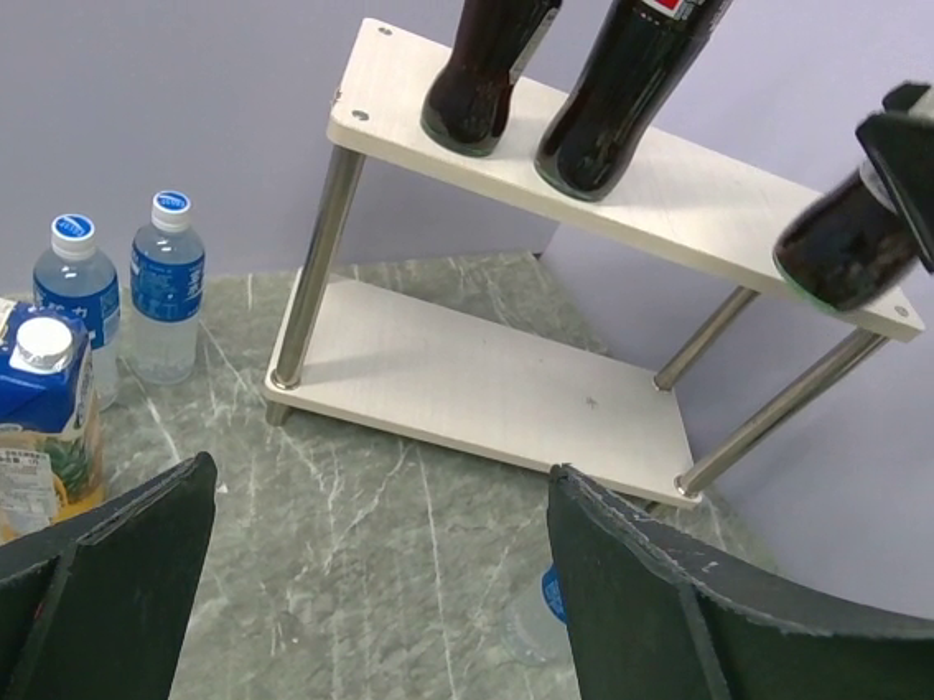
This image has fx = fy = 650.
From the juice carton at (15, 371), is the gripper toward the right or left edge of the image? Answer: Right.
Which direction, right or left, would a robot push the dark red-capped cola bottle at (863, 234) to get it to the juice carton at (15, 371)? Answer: Left.
